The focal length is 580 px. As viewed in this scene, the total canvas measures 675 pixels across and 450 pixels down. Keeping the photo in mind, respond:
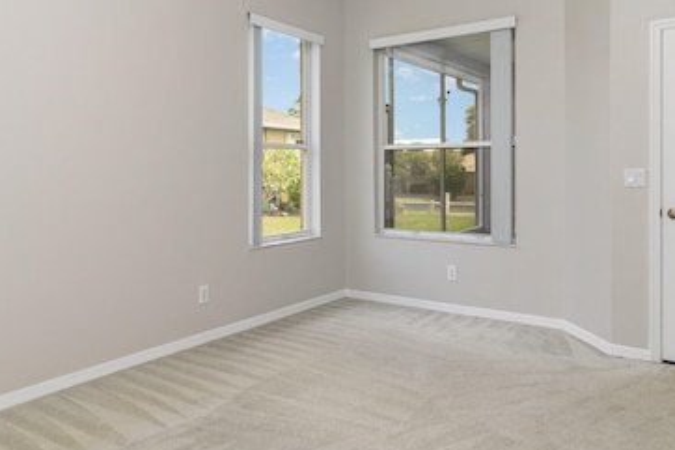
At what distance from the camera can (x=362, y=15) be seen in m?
5.28

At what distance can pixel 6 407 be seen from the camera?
3.10m

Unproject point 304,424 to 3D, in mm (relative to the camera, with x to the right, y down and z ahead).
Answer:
(-158, 957, 2893)

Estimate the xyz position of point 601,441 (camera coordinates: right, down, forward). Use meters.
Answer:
(1.20, 0.97, 2.70)

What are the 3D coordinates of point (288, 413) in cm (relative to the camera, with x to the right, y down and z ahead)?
(-25, 95, 302)

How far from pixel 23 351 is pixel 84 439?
73cm

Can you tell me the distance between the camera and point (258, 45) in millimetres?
4490

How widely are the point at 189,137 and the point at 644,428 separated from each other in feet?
10.5

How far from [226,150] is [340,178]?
1.46m

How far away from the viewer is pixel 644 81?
362 centimetres

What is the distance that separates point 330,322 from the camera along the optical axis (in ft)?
15.6

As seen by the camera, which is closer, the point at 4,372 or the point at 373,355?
the point at 4,372

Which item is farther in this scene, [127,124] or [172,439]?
[127,124]

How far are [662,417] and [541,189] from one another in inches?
77.2

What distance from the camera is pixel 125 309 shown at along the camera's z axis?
369 centimetres

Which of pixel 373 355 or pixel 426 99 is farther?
pixel 426 99

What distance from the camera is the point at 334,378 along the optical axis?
3509mm

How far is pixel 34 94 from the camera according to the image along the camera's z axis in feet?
10.2

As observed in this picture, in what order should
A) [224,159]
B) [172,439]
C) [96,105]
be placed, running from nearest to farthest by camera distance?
[172,439], [96,105], [224,159]

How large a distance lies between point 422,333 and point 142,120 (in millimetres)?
2528

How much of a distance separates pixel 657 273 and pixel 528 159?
1284 millimetres

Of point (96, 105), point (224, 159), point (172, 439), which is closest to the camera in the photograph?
point (172, 439)

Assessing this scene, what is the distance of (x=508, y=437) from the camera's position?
9.01 feet
